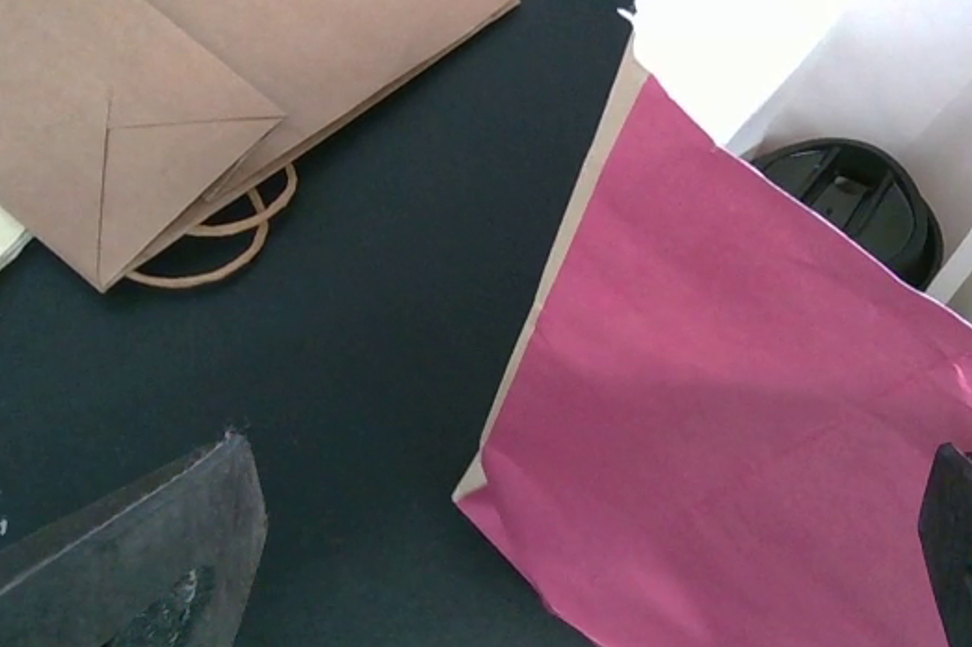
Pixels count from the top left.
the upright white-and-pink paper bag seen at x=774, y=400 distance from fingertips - 38 millimeters
